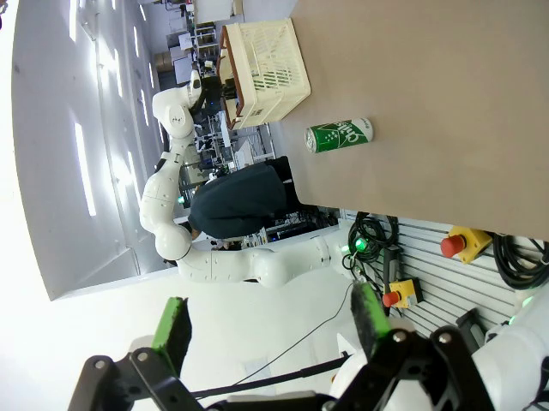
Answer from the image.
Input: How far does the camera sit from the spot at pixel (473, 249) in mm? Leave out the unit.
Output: 481
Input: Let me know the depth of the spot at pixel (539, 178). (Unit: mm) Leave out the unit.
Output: 257
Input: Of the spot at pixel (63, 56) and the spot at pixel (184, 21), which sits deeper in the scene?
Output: spot at pixel (184, 21)
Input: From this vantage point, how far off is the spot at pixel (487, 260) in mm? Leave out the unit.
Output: 512
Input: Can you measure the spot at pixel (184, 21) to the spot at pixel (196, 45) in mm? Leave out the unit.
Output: 772
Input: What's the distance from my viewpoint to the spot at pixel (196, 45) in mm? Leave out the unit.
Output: 5544
